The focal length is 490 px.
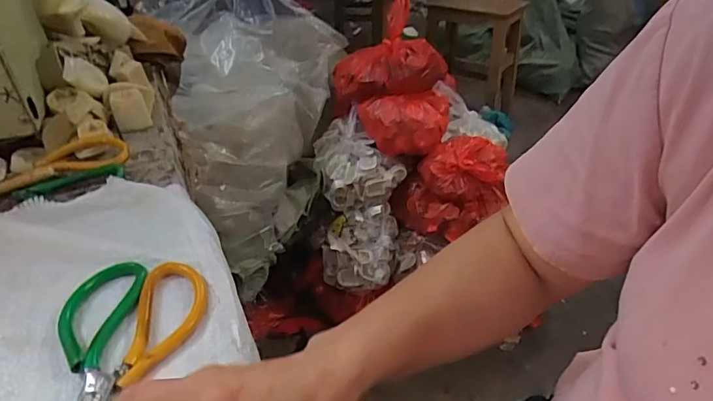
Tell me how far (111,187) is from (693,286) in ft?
1.536

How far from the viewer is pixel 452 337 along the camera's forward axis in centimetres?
32.8

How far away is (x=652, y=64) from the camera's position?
0.248m

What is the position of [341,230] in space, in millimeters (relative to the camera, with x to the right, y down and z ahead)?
(-36, 70, 1163)

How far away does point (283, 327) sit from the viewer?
1.221 metres

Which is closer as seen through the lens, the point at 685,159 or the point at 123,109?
the point at 685,159

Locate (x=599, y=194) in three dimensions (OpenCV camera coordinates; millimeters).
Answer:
(140, -4, 282)

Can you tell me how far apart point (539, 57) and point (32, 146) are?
2541 mm

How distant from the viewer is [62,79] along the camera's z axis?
0.557 meters

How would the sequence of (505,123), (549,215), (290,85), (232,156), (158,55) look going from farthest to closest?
(505,123) → (290,85) → (232,156) → (158,55) → (549,215)

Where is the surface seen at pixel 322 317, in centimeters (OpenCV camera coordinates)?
(-9.0, 30.7, 129.2)

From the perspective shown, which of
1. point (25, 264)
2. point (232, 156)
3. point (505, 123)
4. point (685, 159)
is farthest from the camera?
point (505, 123)

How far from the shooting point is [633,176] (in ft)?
0.851

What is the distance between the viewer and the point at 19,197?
0.488 meters

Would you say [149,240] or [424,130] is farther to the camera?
[424,130]

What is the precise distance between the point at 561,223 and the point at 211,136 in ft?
2.792

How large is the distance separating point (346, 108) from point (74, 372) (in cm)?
104.0

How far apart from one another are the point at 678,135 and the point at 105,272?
1.306 ft

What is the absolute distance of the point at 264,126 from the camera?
1.064m

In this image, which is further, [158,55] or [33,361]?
[158,55]

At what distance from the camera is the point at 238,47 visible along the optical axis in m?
1.030

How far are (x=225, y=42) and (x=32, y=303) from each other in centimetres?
75.6

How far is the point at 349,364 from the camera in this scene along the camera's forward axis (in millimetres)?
283
